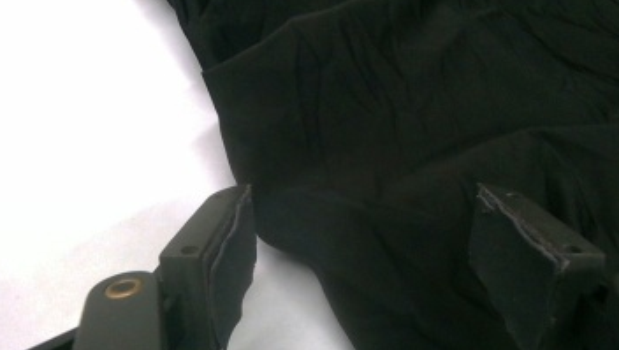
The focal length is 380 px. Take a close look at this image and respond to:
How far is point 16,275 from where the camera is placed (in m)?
0.113

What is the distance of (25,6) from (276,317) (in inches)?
6.40

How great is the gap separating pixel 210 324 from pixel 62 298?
0.233 ft

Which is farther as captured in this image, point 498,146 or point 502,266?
point 498,146

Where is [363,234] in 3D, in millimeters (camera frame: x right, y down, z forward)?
(16, 18, 114)

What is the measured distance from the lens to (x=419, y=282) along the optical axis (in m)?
0.108

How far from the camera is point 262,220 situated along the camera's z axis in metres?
0.114

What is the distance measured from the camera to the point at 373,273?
107 mm

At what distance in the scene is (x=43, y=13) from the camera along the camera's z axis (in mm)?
163

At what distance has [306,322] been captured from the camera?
0.117 meters

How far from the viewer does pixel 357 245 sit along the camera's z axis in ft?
0.365

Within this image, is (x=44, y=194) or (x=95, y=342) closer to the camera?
(x=95, y=342)

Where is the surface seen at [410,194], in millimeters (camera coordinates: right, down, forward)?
(35, 7, 129)

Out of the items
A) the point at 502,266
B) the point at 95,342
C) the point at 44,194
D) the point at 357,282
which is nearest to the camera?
the point at 95,342

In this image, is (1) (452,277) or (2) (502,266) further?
(1) (452,277)

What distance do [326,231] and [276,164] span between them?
0.028 m

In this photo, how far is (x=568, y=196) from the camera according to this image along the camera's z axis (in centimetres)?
15.1

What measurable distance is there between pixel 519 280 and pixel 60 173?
0.139 m

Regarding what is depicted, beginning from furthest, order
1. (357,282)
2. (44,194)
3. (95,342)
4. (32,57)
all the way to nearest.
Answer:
(32,57) → (44,194) → (357,282) → (95,342)

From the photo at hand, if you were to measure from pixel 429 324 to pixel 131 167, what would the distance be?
109 millimetres

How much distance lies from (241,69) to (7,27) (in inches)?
3.82

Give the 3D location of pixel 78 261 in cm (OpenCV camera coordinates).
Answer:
(-7.0, 2.6, 11.7)

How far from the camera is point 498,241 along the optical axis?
0.083m
